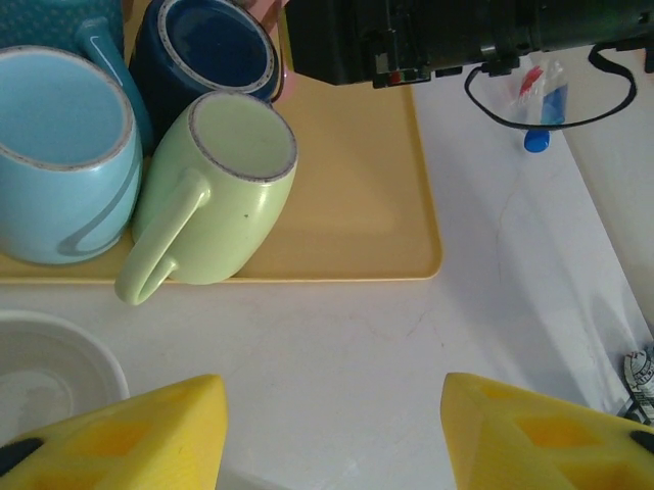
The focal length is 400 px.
> What's the distance to the light blue mug seen at (62, 144) from the camera position in millimeters? Just the number.
160
> What's the distance to the green mug seen at (220, 185) from the camera position in millimeters? Just the number.
187
> What's the distance to the dark blue mug seen at (211, 50) from the camera position in millimeters? Just the number.
235
> What's the distance to the point at (300, 197) from the camera position in millimeters? Just the number.
341
> What's the distance to the point at (230, 407) from the camera position in millimeters? Just the number.
266
> What's the distance to the point at (3, 150) from the camera position in millimeters? Just the number.
147
> Give me the depth of the point at (577, 106). Report lengths in millimeters. Just the number.
677
